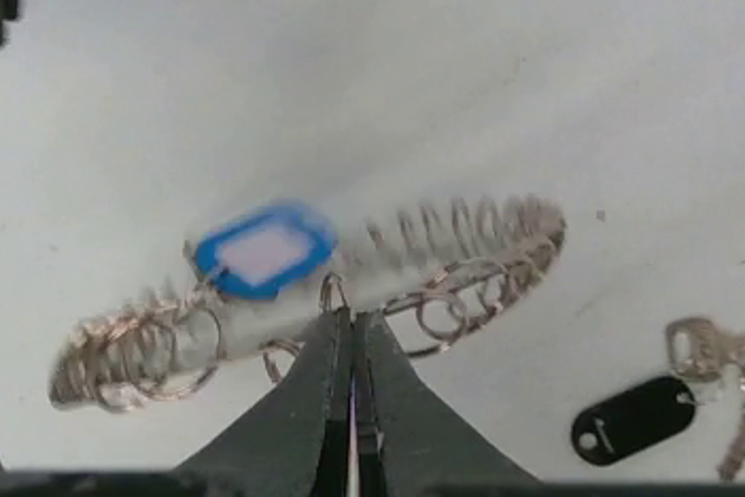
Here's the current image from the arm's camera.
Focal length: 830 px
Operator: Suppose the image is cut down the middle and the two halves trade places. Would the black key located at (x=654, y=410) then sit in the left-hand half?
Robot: Yes
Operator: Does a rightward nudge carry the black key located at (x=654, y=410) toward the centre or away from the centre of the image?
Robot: Away from the centre
